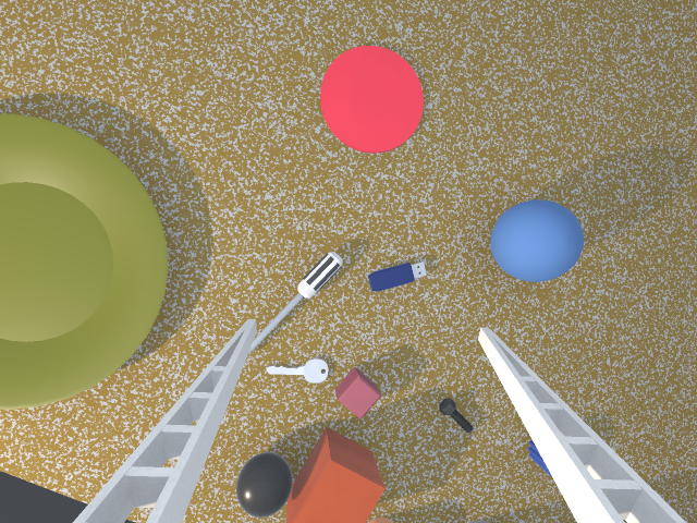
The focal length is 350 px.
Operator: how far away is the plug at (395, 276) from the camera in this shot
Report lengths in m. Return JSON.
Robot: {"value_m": 0.293}
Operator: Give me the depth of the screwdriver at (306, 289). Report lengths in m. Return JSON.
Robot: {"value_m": 0.276}
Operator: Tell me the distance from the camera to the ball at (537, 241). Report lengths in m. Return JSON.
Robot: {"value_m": 0.253}
